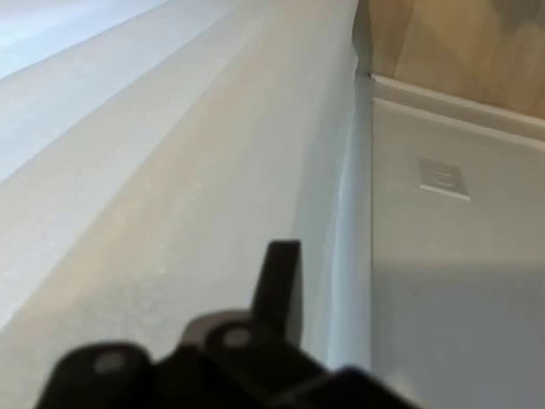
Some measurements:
From where the picture was taken, the low wall plate located at (444, 177) is about 3.1 ft away.
From where the picture was taken, the surface at (492, 128) is about 3.9 ft away.
From where the picture was taken, the surface at (472, 298) is about 2.2 ft away.
From where the picture was taken, the surface at (416, 107) is about 4.0 ft away.
From where the picture was taken, the surface at (368, 15) is about 4.2 ft away.
From where the picture was taken, the surface at (403, 88) is about 4.1 ft away.
Given the surface at (293, 256) and the surface at (449, 39), the farther one from the lens is the surface at (449, 39).
The vector from the low wall plate located at (444, 177) to the surface at (293, 256) has a length of 2.7 ft.
